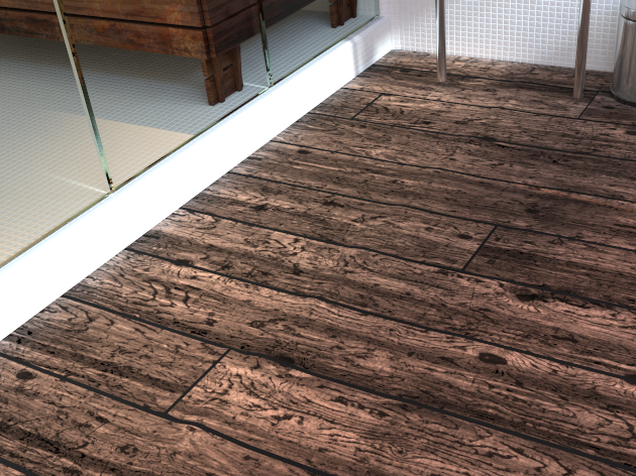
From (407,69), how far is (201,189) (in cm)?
97

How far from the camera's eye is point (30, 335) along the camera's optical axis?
1836mm

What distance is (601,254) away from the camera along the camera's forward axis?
6.26ft

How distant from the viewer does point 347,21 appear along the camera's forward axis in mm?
2842

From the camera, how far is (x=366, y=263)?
6.42ft

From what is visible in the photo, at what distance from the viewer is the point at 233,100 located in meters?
2.39

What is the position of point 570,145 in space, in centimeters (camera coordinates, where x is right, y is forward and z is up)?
(66, 235, 24)

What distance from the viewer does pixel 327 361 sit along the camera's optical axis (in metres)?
1.69

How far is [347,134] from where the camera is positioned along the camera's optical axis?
2533 mm

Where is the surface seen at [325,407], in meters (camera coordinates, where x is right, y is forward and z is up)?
(0.01, 1.58, -0.30)

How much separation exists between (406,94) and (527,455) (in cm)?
152

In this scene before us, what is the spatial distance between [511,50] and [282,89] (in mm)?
826

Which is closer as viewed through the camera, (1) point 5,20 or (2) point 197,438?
(2) point 197,438

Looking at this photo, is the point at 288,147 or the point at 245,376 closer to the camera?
the point at 245,376

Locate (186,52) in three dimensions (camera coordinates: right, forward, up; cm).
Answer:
(-32, 217, 45)

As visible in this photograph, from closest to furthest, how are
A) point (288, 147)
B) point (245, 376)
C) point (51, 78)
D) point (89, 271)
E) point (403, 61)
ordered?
point (245, 376) → point (51, 78) → point (89, 271) → point (288, 147) → point (403, 61)

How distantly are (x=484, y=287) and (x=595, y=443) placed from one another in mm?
459

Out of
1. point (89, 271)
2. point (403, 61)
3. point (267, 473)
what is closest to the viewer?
point (267, 473)

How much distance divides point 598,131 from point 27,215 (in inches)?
58.7

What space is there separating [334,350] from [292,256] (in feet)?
1.16

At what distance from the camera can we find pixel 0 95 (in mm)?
1708

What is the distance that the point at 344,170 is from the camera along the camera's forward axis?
92.2 inches

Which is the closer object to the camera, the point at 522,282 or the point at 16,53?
the point at 16,53
